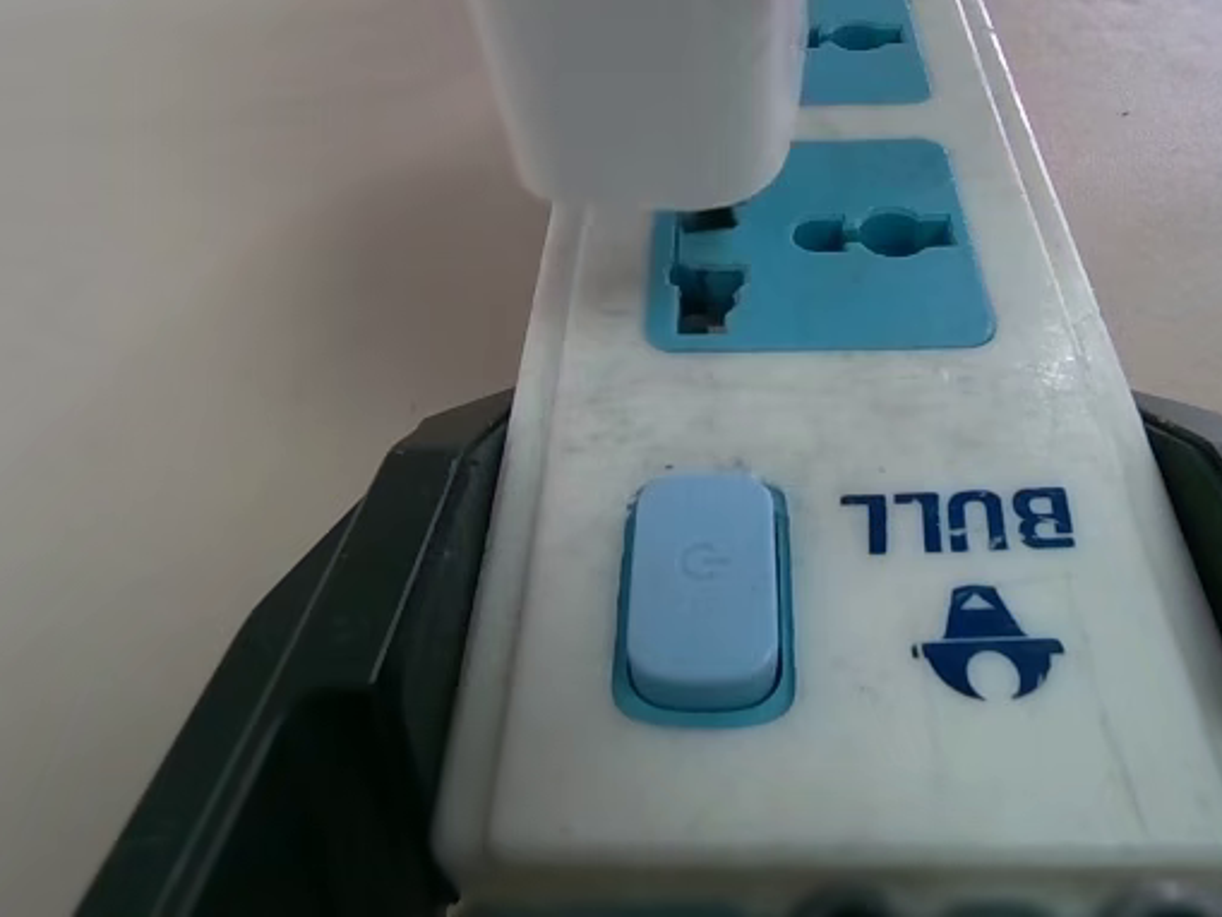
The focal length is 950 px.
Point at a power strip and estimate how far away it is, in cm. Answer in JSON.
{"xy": [1014, 723], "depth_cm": 6.6}
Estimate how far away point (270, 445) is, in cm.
12.6
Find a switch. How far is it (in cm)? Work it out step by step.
Position in the image: (699, 630)
Edge pixels: (703, 474), (703, 711)
Span in pixels = 711 − 474 = 237 px
Real span ≈ 1.9 cm
Depth = focal length × real span / span in pixels = 950 × 1.9 / 237 = 7.6 cm
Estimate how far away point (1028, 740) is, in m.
0.065
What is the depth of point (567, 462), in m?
0.084
